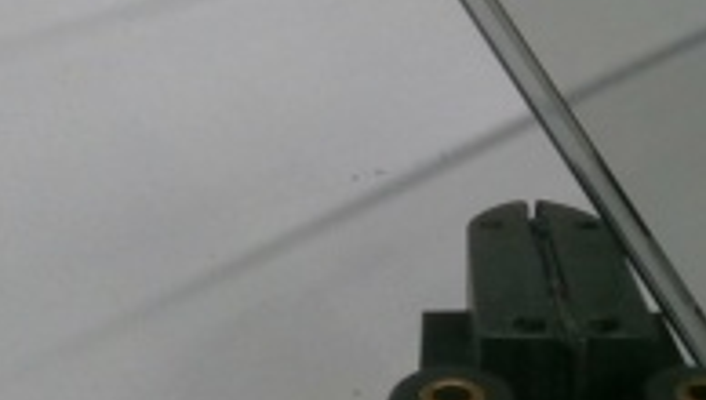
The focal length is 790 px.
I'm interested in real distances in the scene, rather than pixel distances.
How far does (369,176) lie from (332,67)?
0.04 meters

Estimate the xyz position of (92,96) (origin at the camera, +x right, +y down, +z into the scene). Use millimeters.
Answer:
(-57, -23, 185)

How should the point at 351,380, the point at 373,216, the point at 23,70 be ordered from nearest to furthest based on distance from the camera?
the point at 351,380, the point at 373,216, the point at 23,70

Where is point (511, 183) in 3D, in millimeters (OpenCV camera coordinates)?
(35, -4, 172)

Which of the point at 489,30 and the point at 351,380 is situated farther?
the point at 489,30

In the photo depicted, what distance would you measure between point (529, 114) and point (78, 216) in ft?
0.33

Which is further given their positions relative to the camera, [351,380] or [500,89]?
[500,89]

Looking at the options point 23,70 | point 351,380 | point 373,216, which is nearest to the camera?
point 351,380

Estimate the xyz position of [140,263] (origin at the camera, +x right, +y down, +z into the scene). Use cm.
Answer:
(-3.9, 1.2, 15.3)

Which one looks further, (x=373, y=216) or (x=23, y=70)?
(x=23, y=70)

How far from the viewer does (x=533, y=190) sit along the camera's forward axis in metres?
0.17

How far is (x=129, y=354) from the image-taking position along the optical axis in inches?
5.51

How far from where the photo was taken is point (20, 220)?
16.0cm

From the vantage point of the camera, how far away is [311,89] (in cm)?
19.0

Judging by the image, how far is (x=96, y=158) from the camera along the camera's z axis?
0.563ft

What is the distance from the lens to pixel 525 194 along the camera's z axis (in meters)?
0.17

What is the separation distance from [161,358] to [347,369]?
3.2 centimetres

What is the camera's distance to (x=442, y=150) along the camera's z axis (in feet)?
0.58

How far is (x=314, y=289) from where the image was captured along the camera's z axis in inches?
5.93

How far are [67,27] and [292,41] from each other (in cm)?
5.4

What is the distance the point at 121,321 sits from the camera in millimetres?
145

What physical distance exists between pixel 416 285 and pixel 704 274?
0.199ft

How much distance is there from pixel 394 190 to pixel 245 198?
0.03 meters
